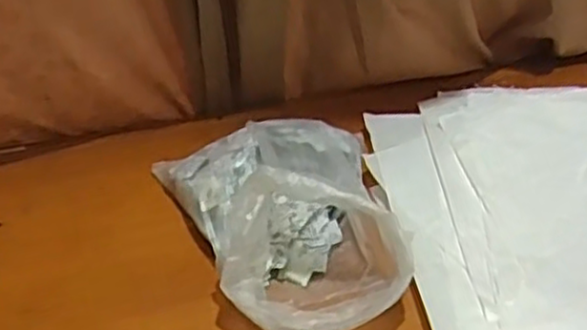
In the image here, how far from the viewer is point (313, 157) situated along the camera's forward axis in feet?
2.30

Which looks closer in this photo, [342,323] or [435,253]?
[342,323]

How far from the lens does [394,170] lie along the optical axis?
77.0cm

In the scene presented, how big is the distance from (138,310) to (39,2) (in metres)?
0.30

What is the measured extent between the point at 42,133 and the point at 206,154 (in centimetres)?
21.7

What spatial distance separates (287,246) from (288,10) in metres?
0.28

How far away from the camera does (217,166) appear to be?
0.72 meters

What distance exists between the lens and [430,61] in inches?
34.04

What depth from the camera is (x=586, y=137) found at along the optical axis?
2.550 feet

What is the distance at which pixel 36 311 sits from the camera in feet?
2.16

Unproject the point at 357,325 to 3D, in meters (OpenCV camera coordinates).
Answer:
(0.054, 0.136, 0.609)

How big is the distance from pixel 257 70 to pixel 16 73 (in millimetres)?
262

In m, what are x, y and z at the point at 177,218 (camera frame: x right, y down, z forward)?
(-0.115, 0.053, 0.721)

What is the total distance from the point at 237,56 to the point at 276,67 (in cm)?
5.8

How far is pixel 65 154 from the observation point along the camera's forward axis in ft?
2.65

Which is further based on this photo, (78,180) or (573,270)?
(78,180)

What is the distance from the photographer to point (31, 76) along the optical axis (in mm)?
729

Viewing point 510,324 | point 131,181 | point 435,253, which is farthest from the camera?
point 131,181

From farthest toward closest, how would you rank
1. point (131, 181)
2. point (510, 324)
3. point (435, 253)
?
point (131, 181) → point (435, 253) → point (510, 324)

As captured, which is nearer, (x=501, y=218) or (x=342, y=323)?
(x=342, y=323)

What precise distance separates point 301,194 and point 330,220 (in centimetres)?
9.8

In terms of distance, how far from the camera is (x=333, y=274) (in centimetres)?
67.3

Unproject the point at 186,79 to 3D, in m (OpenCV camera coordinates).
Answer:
(-0.122, -0.098, 0.830)
